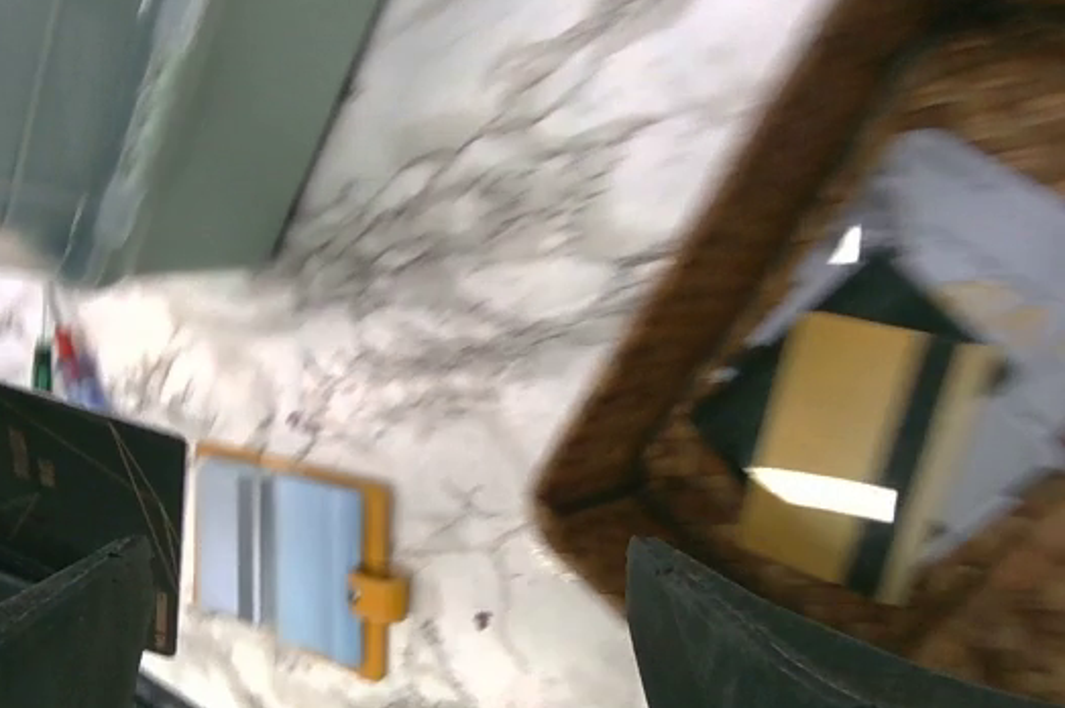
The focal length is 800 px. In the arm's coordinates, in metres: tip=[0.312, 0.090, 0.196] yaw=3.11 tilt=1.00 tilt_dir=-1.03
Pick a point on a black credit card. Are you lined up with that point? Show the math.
Black credit card: pixel (68, 479)
Going straight down, the gripper lands at: (729, 469)
Offset right in the picture ≈ -0.084 m
Offset up in the picture ≈ 0.010 m
Picture right, in the arm's axes = (cos(yaw), sin(yaw)) = (cos(3.11), sin(3.11)) = (-1.000, 0.032)
Picture up, in the arm's axes = (-sin(yaw), cos(yaw)) = (-0.032, -1.000)
Move = offset right × picture right + offset up × picture up = -0.084 × (-1.000, 0.032) + 0.010 × (-0.032, -1.000) = (0.084, -0.013) m
Goal = tip + move = (0.312, 0.090) + (0.084, -0.013) = (0.396, 0.077) m
Length of the move = √(0.084² + (-0.013)²) = 0.085 m
Lined up (within 0.02 m)? 0.085 ≥ 0.02, so no
